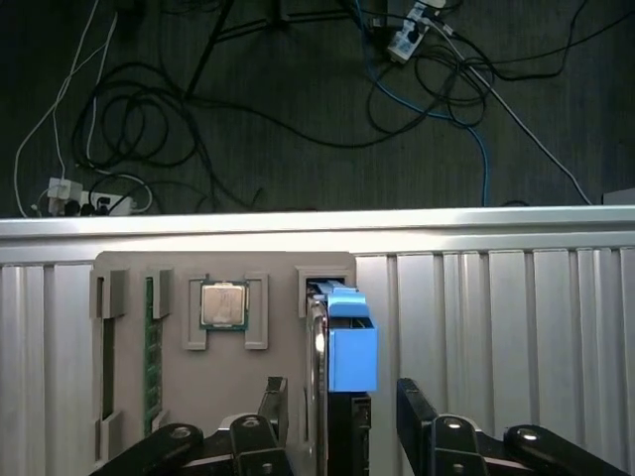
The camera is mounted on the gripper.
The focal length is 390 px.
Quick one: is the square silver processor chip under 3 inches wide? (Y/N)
Y
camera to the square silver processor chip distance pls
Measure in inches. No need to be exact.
Approx. 12 inches
